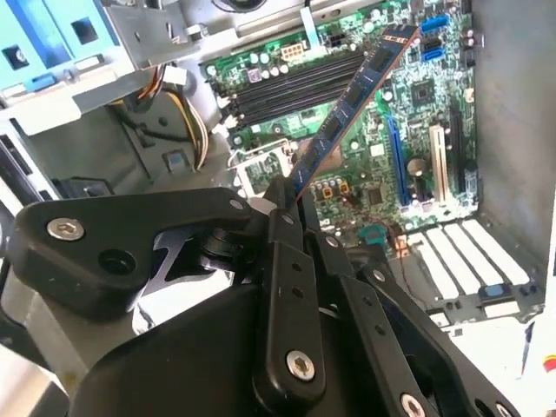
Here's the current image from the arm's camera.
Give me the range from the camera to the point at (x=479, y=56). Roughly 12.0in from the viewpoint.
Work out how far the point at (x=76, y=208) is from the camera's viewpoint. Looks like 3.0in.
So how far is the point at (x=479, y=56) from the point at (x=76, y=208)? Roughly 13.8in.
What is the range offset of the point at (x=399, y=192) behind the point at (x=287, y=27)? Roughly 2.5in.
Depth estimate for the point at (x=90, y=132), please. About 11.7in.
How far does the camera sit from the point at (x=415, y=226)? It's roughly 15.9in from the lens.
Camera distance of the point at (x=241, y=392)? It's roughly 2.4in from the lens.
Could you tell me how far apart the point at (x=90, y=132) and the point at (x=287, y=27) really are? About 7.9in.
